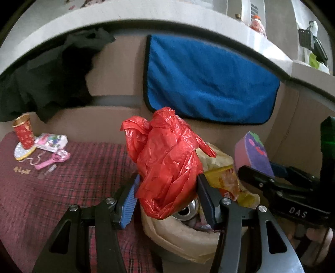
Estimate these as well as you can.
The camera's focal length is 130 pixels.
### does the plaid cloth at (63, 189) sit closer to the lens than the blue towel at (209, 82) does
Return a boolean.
True

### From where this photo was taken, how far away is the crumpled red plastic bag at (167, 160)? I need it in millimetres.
101 millimetres

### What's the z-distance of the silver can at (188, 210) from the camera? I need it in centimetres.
17.5 centimetres

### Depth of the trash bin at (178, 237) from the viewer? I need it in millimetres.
147 millimetres

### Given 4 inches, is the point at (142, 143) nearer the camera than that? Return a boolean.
False

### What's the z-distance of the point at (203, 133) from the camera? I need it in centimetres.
30.6 centimetres

